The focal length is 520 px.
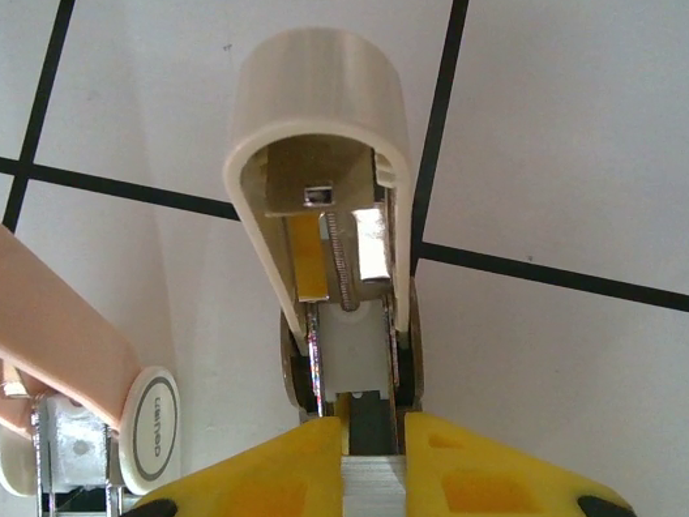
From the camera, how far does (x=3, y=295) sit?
70 millimetres

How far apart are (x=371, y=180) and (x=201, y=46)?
8.9cm

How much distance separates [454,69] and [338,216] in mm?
70

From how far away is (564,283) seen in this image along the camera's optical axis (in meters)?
0.121

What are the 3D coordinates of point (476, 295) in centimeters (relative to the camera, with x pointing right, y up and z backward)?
(3.2, -0.9, -12.2)

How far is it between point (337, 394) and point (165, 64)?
0.093 m

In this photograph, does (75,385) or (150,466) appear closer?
(75,385)

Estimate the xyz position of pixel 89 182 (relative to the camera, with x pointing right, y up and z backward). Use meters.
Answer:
(-0.064, 0.019, -0.131)

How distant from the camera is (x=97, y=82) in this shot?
0.434ft

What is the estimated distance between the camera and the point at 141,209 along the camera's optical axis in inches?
5.08

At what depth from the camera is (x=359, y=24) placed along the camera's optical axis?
129 mm

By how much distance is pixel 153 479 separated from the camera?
10.8cm

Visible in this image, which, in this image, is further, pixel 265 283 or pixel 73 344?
pixel 265 283

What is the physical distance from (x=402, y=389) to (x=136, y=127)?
92 millimetres

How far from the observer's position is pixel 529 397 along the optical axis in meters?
0.120

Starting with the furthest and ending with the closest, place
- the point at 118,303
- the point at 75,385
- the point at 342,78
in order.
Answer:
the point at 118,303, the point at 75,385, the point at 342,78

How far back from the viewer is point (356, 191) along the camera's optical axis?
6.6cm

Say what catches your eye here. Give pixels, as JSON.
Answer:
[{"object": "staples", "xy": [376, 503]}, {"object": "open stapler", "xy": [322, 133]}]
